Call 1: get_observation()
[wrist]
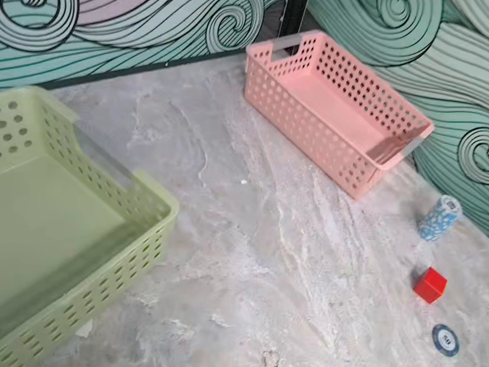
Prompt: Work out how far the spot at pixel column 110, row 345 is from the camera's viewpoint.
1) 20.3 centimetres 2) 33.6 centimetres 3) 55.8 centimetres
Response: 2

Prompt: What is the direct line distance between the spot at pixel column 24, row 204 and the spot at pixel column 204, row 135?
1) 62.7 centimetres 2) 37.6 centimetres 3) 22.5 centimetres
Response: 3

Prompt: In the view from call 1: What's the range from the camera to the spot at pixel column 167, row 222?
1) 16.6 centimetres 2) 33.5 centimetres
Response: 2

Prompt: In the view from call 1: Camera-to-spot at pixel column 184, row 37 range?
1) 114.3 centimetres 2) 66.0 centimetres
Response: 2

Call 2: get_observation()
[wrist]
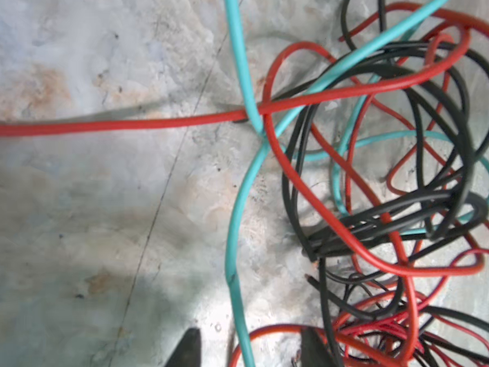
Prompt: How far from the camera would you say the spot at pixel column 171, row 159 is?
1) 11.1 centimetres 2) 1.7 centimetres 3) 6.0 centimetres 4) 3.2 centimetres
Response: 1

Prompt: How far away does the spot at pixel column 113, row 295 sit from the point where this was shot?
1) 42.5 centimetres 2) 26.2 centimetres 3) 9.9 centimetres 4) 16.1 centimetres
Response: 3

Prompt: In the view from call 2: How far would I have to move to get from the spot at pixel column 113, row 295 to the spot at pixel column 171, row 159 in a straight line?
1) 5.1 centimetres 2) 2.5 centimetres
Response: 1

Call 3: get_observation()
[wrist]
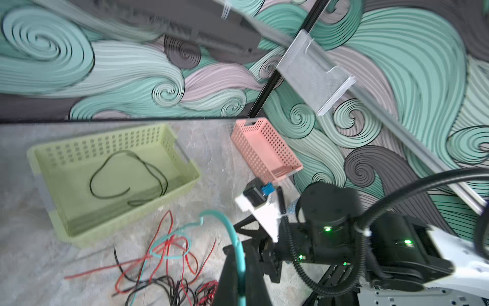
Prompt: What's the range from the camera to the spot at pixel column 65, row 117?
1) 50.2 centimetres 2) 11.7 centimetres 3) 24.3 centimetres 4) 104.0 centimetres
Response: 1

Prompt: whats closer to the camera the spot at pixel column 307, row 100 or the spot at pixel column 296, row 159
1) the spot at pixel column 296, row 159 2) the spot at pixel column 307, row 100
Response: 2

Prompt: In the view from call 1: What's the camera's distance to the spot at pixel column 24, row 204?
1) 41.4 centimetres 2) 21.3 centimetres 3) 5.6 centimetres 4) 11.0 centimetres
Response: 1

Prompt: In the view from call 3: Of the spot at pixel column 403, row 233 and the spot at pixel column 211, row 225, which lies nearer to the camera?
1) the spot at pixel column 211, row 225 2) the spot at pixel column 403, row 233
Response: 2

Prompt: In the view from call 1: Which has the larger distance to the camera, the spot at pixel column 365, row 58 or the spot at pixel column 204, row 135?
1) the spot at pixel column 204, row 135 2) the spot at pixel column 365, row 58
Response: 2

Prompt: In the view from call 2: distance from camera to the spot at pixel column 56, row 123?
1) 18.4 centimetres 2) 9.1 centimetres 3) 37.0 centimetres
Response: 2

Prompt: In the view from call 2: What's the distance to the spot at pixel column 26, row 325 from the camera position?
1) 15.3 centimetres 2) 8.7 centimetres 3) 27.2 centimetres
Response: 2

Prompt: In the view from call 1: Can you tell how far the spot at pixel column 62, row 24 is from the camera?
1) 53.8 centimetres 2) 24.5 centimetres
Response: 1

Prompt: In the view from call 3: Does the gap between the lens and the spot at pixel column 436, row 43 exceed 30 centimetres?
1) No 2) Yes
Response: 2

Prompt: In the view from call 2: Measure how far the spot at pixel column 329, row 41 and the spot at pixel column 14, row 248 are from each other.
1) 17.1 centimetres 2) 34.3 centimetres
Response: 1

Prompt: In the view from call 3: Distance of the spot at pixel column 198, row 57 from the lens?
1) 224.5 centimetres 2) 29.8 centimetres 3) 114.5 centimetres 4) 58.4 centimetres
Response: 4

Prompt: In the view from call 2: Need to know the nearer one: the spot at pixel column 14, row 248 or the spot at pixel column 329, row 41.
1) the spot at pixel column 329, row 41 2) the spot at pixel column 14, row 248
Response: 2

